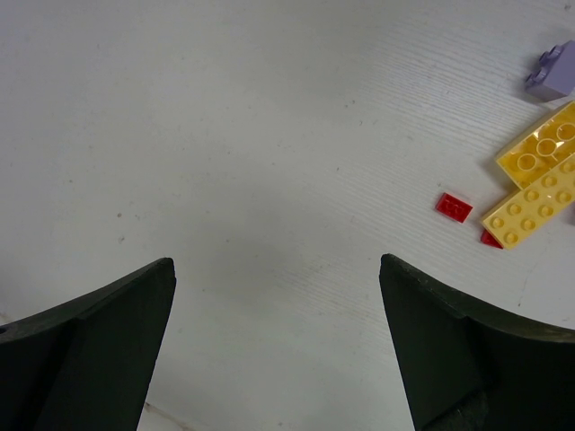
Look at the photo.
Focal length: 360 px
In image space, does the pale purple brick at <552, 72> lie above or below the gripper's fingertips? Above
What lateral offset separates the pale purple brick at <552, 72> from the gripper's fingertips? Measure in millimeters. Right 185 mm
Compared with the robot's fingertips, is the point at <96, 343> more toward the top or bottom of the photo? Bottom
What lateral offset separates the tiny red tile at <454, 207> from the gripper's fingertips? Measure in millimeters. Right 143 mm
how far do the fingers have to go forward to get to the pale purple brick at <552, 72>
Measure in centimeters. 14.8 cm
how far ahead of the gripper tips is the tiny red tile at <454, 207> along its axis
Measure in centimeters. 11.3 cm
